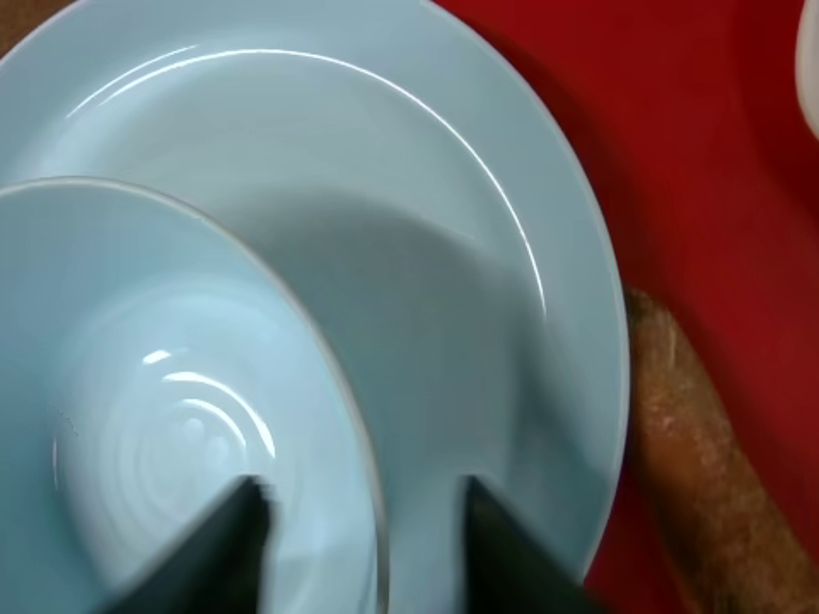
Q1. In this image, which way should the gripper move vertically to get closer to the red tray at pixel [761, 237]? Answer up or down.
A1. up

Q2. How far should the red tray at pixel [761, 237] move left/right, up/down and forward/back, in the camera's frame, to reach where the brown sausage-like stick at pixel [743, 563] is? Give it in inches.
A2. left: 0.6; down: 2.3; back: 0.7

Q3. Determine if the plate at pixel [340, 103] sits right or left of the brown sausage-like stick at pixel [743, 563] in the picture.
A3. left

